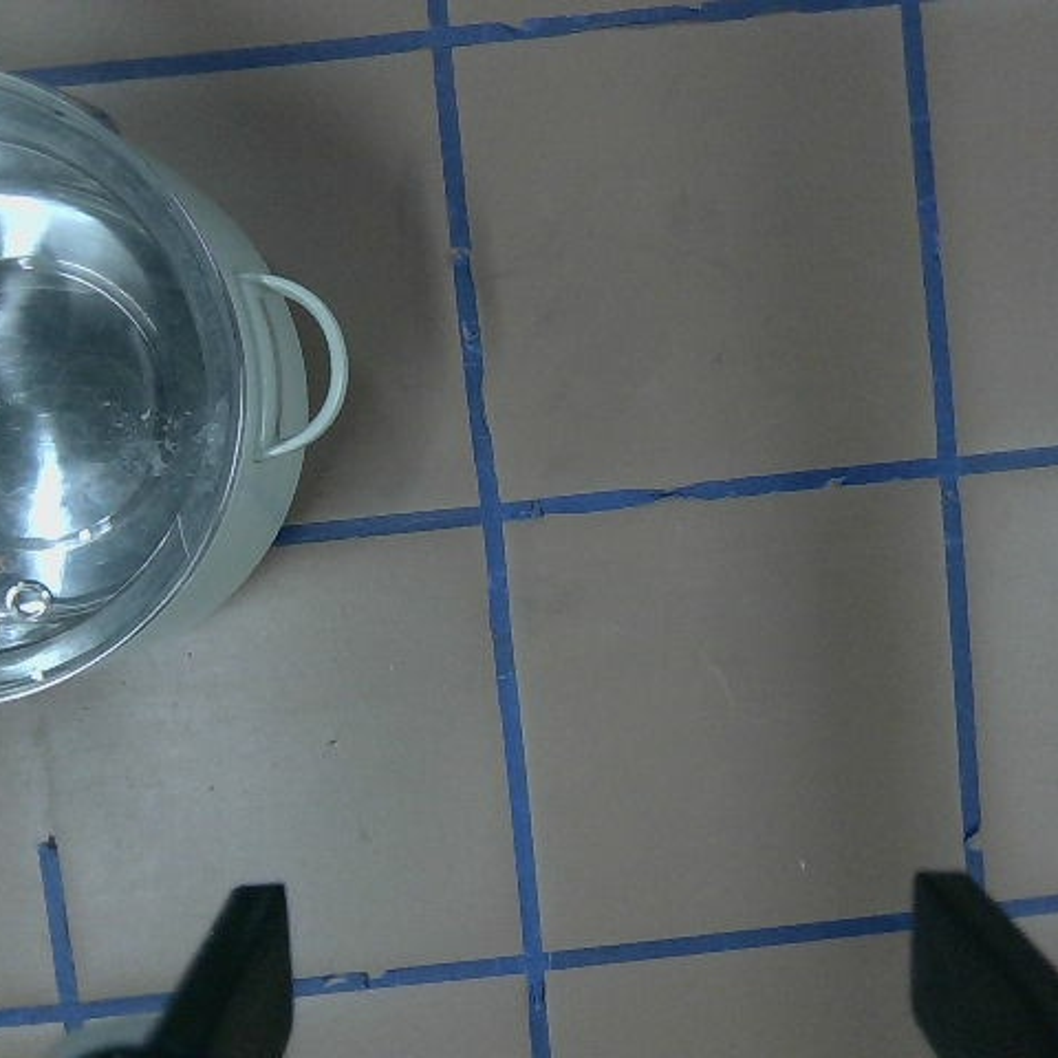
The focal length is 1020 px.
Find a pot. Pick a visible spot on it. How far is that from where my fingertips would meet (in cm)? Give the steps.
Where the fingertips would meet: pixel (595, 904), depth ≈ 16.0 cm
Pot: pixel (261, 499), depth ≈ 42.1 cm
Forward = object depth − fingertip depth = 42.1 − 16.0 = 26.1 cm
Right of the fingertips ≈ -12.1 cm
Down from the fingertips ≈ -6.9 cm
Distance = √(forward² + right² + down²) = √(26.1² + (-12.1)² + (-6.9)²) = 29.6 cm
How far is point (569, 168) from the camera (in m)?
0.510
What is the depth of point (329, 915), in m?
0.533
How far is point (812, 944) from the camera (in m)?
0.538
